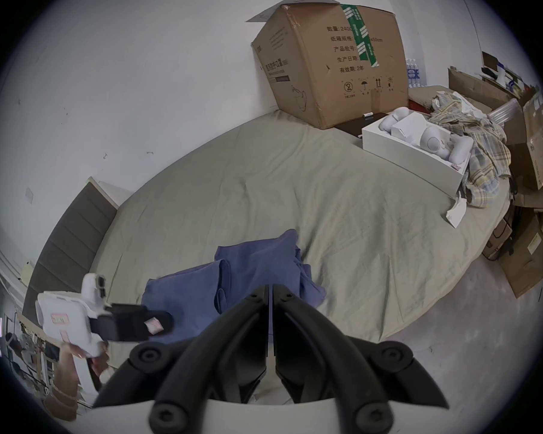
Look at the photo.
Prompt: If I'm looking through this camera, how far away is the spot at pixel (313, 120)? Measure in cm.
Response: 60.6

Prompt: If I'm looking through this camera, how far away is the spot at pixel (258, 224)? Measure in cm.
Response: 36.1

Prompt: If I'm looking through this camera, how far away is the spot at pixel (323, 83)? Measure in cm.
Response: 45.3

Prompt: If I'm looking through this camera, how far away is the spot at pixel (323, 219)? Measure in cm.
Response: 31.4

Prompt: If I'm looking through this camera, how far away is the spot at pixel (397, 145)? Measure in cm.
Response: 30.6

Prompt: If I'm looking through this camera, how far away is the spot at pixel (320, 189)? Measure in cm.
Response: 36.6

